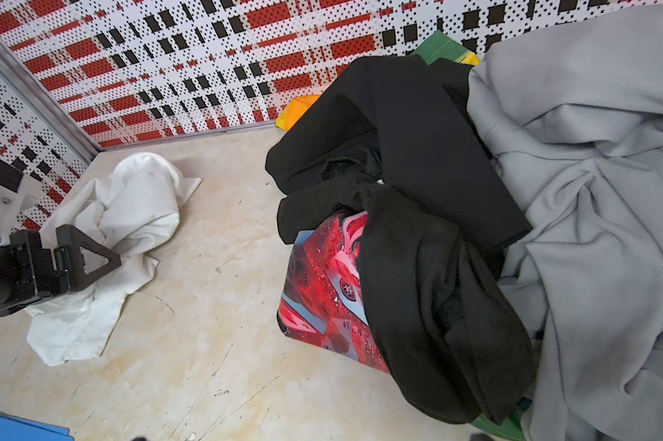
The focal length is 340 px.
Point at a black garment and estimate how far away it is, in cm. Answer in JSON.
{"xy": [385, 127], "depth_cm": 27.5}
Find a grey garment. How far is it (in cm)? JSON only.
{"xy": [629, 109], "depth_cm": 18.7}
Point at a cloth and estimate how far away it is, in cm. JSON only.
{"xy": [123, 210], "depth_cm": 46.1}
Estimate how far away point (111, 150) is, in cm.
79.4
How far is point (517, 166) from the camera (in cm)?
26.1
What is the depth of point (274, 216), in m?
0.457
